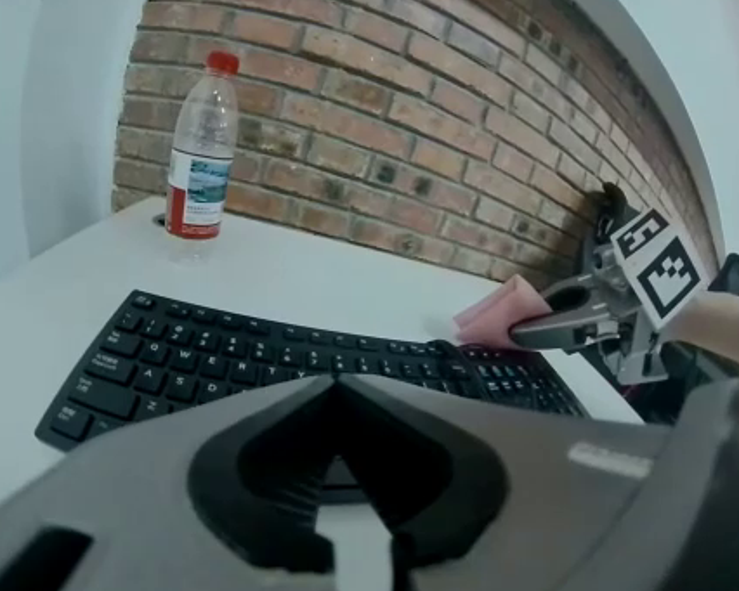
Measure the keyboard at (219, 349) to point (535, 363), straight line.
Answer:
32.7 centimetres
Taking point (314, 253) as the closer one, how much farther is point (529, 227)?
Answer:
18.5 centimetres
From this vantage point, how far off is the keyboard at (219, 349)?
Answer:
15.7 centimetres
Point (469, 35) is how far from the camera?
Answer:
33.5 centimetres
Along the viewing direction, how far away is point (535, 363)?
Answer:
29.3 centimetres
